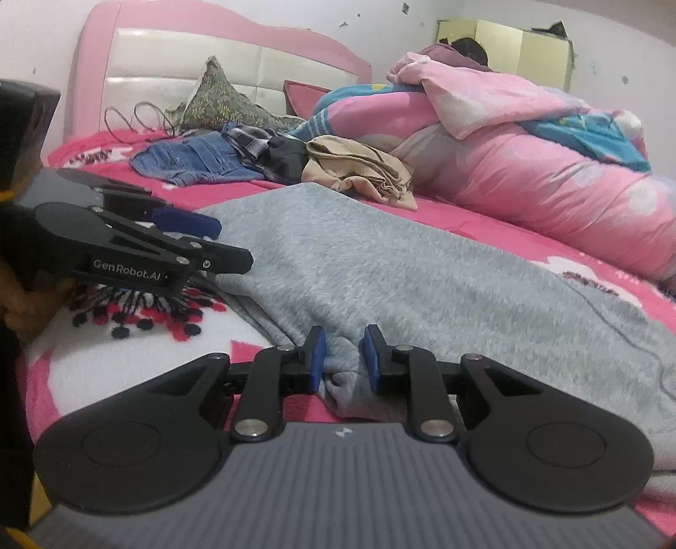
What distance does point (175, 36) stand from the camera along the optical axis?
818 millimetres

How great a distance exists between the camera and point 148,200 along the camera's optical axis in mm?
189

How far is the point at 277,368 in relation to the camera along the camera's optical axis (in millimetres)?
84

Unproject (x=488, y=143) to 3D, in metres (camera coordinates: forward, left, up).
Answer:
(0.564, -0.292, 0.237)

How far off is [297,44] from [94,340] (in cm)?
153.2

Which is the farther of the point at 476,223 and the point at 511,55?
the point at 511,55

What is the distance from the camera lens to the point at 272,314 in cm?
17.2

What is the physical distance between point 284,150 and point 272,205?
0.901ft

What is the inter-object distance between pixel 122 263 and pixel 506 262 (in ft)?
0.96

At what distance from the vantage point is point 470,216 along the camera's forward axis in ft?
1.87

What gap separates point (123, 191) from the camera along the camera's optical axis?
0.577 ft

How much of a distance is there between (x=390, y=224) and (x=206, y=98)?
86.4 cm

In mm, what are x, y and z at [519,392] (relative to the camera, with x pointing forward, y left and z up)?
(70, -47, -35)

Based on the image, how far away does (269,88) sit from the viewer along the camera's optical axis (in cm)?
119.3

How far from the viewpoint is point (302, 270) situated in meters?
0.20

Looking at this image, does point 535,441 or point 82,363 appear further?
point 82,363

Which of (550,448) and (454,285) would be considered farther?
(454,285)

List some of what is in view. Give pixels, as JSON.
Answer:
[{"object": "headboard", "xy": [211, 55]}]
